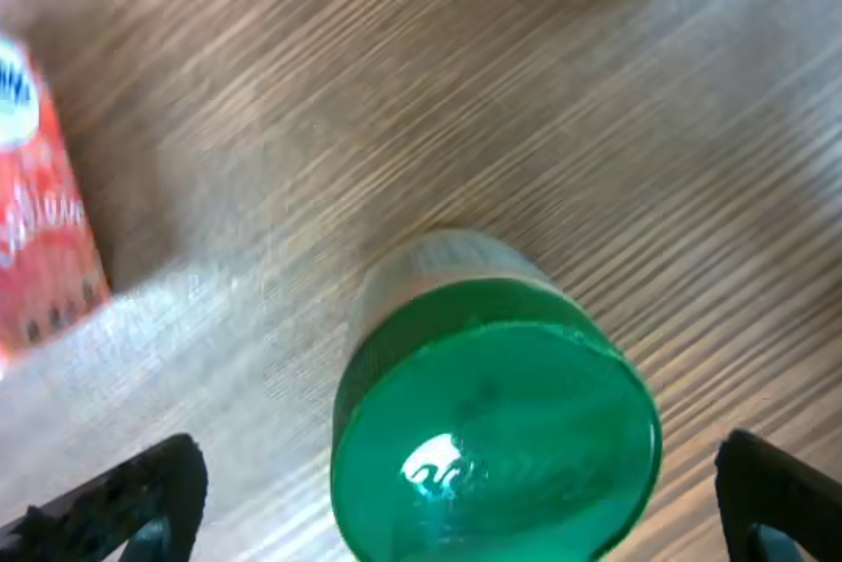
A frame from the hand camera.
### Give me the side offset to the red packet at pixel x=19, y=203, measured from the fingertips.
left by 10.3 cm

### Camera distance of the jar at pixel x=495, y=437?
9.2 cm

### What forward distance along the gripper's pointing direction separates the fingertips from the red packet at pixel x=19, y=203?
4.2 cm

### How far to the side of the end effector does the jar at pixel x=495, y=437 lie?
right by 0.7 cm

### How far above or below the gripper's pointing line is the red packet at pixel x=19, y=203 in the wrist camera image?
up by 3.7 cm

